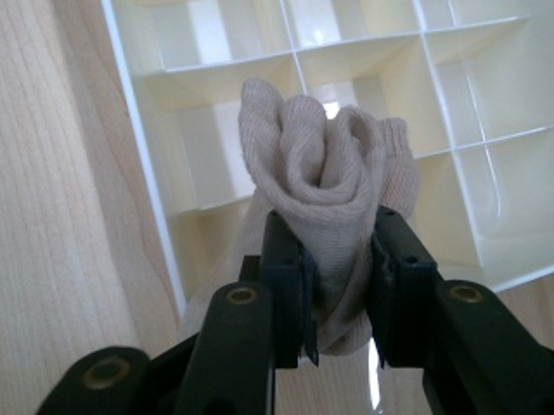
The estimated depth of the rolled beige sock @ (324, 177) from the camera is nine centimetres.
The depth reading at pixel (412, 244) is eight centimetres.
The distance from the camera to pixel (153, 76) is sixteen centimetres.
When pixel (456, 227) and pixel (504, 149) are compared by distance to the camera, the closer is pixel (456, 227).
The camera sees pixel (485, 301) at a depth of six centimetres.
